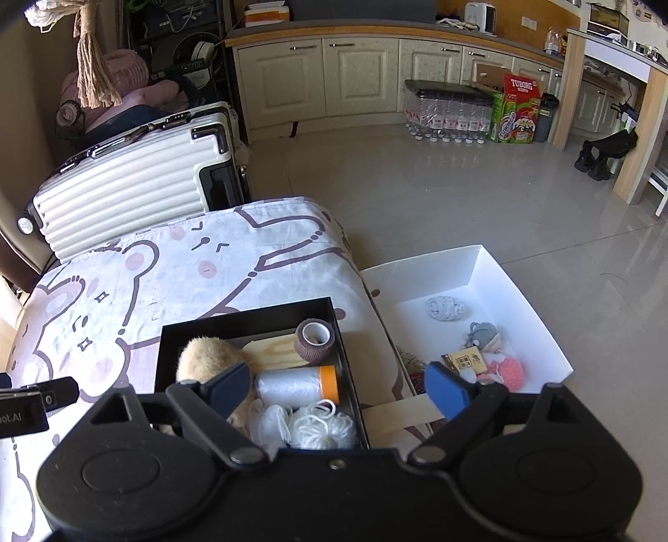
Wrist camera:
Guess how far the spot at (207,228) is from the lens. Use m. 0.538 m.
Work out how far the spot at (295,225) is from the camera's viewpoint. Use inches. 21.1 in.
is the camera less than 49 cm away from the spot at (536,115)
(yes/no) No.
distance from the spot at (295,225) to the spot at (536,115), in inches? 58.6 in.
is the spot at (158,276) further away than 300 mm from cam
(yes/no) Yes.
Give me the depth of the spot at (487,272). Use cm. 57.0 cm.
